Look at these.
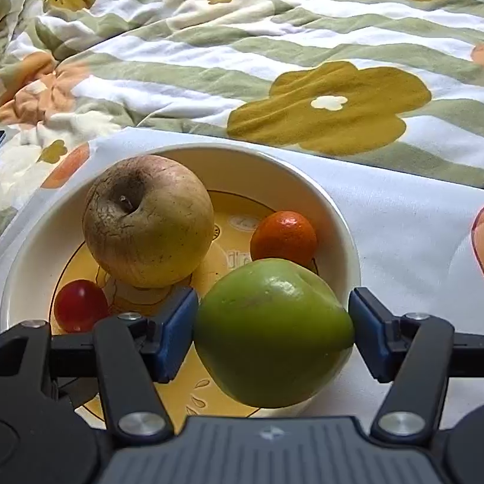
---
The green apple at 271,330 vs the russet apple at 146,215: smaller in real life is the green apple.
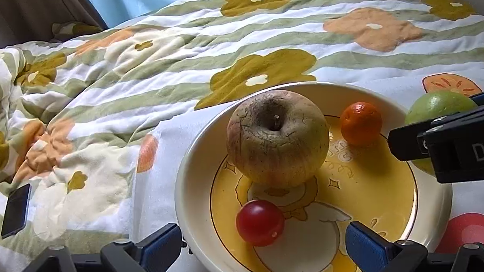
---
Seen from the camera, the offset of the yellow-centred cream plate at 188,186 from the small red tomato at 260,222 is 5.3 centimeters left, 2.1 centimeters up and 2.7 centimeters forward.
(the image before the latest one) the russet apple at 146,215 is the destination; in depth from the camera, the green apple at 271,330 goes farther
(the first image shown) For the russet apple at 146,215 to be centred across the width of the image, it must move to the right.
